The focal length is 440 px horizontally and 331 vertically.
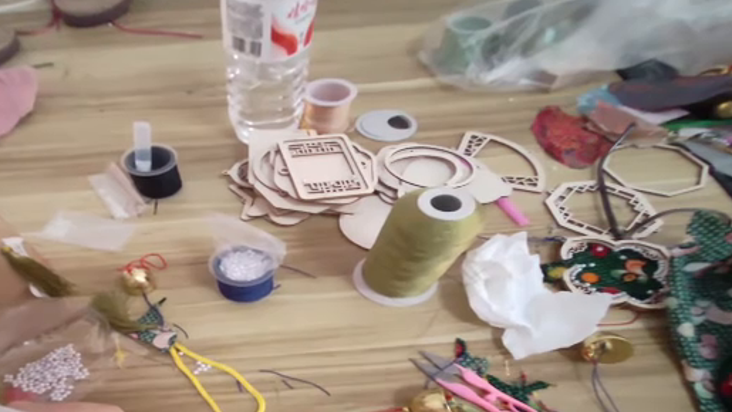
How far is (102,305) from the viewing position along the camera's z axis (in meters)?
0.30

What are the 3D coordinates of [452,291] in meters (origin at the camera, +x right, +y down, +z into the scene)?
(0.066, 0.086, 0.362)

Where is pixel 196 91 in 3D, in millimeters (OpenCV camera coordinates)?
(-184, -163, 519)

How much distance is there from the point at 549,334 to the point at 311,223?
0.671 ft

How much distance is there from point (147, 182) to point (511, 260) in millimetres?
300

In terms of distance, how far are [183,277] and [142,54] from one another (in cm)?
39.6

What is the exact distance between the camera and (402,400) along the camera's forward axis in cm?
28.4

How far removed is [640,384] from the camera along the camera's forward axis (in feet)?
1.07

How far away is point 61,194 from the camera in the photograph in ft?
1.24

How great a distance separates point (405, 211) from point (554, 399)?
196 mm

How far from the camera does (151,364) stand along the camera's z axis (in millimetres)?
266

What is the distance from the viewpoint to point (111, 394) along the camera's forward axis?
24.2 cm

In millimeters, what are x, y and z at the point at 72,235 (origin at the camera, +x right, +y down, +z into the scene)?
(-248, 22, 345)

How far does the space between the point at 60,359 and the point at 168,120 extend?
0.34 meters

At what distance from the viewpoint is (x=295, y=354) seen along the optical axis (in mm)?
295

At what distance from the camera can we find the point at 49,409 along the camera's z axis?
0.13 m

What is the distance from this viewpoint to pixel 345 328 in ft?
1.05

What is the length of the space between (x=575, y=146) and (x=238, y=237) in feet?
1.16
